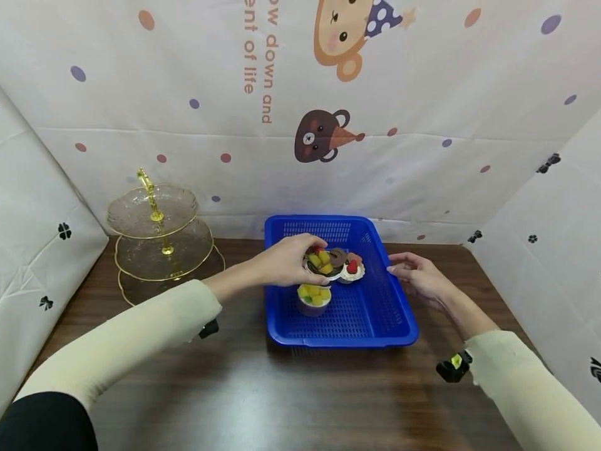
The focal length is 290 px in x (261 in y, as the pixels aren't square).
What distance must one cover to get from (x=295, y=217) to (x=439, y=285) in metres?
0.336

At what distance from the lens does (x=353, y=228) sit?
0.757 meters

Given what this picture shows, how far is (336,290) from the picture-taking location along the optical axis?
0.691 meters

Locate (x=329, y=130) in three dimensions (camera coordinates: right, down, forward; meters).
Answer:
(0.049, -0.185, 0.513)

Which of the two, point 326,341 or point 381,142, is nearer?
point 326,341

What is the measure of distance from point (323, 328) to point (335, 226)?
0.278 m

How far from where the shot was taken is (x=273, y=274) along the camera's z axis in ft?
1.400

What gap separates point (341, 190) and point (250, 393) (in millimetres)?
477

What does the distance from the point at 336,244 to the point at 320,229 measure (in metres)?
0.062

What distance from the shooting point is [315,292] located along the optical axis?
1.971ft

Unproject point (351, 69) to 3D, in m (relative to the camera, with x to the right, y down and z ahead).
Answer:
(0.072, -0.248, 0.426)

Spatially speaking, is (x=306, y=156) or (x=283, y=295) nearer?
(x=306, y=156)

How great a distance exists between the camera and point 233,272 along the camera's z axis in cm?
41.7

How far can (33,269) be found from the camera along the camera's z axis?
46.8 centimetres

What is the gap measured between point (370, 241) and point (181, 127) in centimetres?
49.1

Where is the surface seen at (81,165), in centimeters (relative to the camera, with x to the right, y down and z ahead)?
(-42.2, -12.9, 51.3)

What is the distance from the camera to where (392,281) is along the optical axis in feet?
2.026

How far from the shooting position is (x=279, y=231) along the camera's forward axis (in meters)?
0.716

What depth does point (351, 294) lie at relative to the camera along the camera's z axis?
693mm

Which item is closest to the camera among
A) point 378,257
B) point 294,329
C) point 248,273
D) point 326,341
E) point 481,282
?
point 248,273

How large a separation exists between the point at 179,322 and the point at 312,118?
400mm

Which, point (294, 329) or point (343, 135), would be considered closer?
point (343, 135)

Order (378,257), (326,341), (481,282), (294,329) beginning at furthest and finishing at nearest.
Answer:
(481,282), (378,257), (294,329), (326,341)
